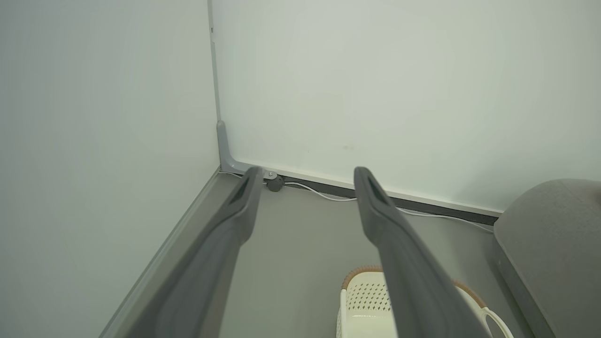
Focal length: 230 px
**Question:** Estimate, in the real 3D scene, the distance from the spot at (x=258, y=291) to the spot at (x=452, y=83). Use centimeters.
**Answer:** About 66.8 cm, straight-line.

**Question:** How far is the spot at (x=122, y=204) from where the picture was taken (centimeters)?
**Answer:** About 35.5 cm from the camera.

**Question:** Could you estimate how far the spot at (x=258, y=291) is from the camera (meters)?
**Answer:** 0.497 m.

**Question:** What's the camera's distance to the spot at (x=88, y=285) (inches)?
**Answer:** 12.2 in.

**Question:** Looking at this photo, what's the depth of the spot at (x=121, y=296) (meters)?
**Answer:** The depth is 0.378 m.

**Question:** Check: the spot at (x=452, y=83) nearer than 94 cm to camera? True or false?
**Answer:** True.

